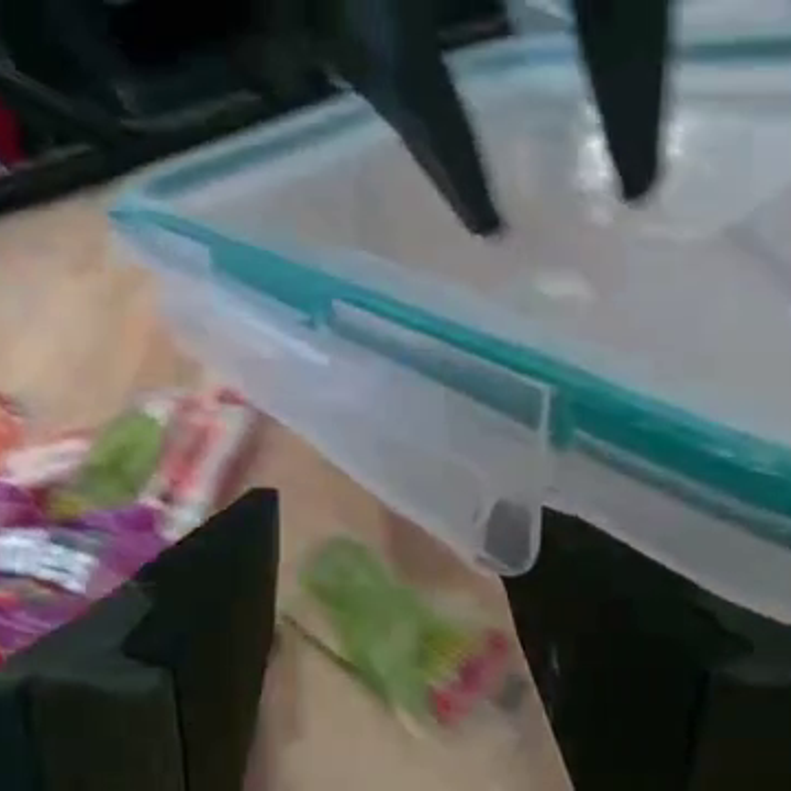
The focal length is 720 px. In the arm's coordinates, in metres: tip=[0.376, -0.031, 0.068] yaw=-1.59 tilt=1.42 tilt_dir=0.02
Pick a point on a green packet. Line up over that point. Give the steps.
Green packet: at (385, 627)
Going straight down, the gripper lands at: (460, 774)
Gap right in the image ≈ -0.013 m
Gap up in the image ≈ 0.039 m
Image right, in the arm's axes = (cos(yaw), sin(yaw)) = (cos(-1.59), sin(-1.59)) = (-0.019, -1.000)
Image up, in the arm's axes = (-sin(yaw), cos(yaw)) = (1.000, -0.019)
Move = gap right × image right + gap up × image up = -0.013 × (-0.019, -1.000) + 0.039 × (1.000, -0.019) = (0.039, 0.012) m
Goal = tip + move = (0.376, -0.031) + (0.039, 0.012) = (0.415, -0.019) m
Length of the move = √(0.039² + 0.012²) = 0.041 m
Lined up before the move (within 0.02 m)? 0.041 ≥ 0.02, so no
